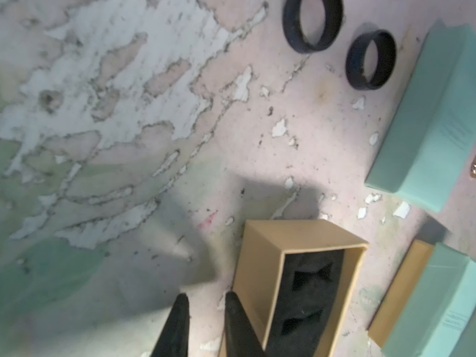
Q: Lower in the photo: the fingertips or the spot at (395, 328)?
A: In the photo, the spot at (395, 328) appears lower than the fingertips.
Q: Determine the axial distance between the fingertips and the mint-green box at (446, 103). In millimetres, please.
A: 46 millimetres or so.
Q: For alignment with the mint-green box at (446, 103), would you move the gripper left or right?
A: I'd say right.
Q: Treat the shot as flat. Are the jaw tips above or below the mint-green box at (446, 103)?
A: The jaw tips appear below the mint-green box at (446, 103) in the shot.
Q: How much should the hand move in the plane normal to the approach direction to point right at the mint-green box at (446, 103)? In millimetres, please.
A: You'd move 111 millimetres right and 63 millimetres up.
